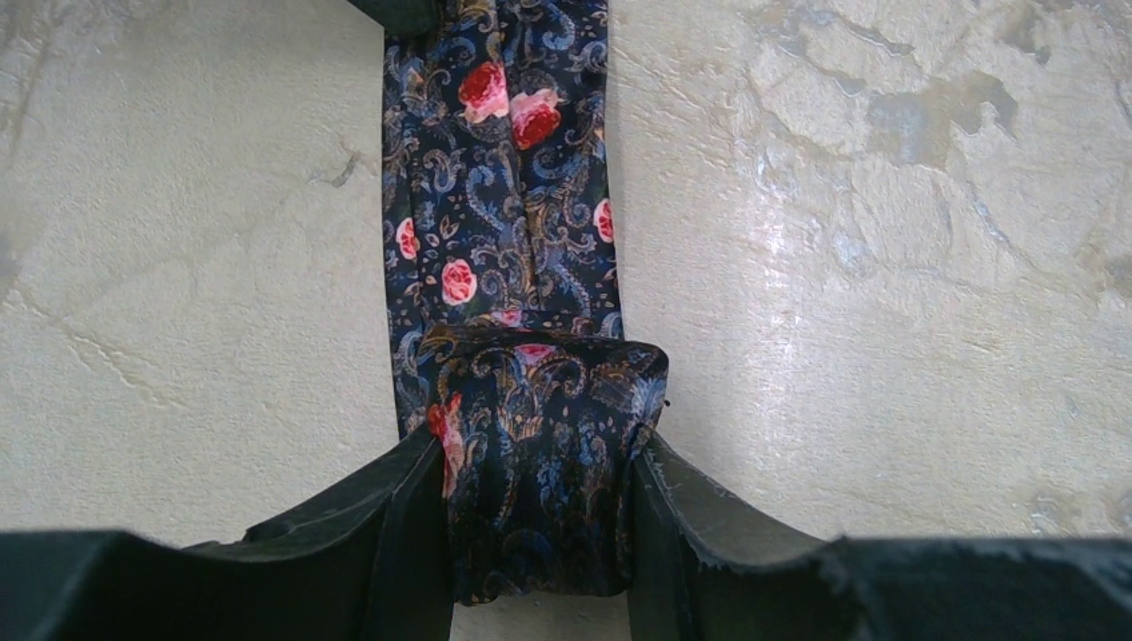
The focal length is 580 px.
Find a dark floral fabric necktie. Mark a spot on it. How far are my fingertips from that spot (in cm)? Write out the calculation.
Where the fingertips would meet: pixel (544, 418), depth ~ 14.8 cm
Dark floral fabric necktie: pixel (525, 381), depth ~ 11.6 cm
Forward = object depth - fingertip depth = 11.6 - 14.8 = -3.2 cm
Right of the fingertips ~ -0.2 cm
Down from the fingertips ~ -1.3 cm
Distance = sqrt(forward**2 + right**2 + down**2) = sqrt((-3.2)**2 + (-0.2)**2 + (-1.3)**2) = 3.5 cm
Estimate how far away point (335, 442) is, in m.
0.160
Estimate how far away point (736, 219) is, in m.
0.172
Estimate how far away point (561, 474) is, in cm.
10.9
